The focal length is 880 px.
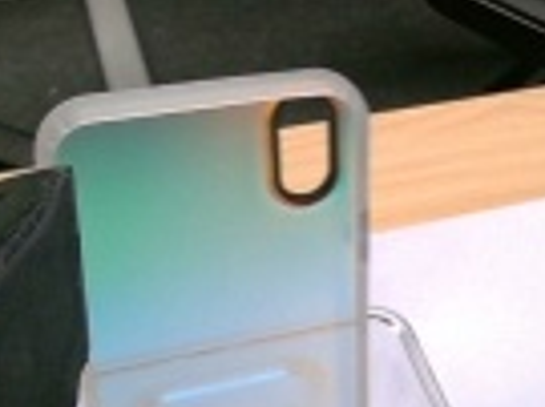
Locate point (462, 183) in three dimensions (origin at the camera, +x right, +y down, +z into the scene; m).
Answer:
(0.090, -0.009, 0.408)

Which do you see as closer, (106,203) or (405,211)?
(106,203)

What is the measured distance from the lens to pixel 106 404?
0.23 m

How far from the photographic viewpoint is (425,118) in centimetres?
44.7

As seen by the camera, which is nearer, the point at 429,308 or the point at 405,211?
the point at 429,308

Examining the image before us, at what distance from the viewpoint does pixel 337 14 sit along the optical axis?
1.64 metres

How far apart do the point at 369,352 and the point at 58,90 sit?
4.176 feet

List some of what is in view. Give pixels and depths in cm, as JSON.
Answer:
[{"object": "phone case", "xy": [215, 344], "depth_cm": 22.6}]

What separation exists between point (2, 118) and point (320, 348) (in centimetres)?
124.0

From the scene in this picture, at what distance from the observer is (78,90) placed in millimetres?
1450

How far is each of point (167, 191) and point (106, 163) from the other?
0.02 metres

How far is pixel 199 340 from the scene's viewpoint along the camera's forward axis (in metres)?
0.22

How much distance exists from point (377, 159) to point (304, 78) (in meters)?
0.23

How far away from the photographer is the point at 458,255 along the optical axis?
35.4 cm

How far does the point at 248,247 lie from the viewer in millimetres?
214

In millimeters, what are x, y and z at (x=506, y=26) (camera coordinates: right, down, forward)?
(255, -193, 934)

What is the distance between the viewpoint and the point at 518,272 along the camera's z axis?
0.35 m

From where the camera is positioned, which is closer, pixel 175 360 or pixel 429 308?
pixel 175 360
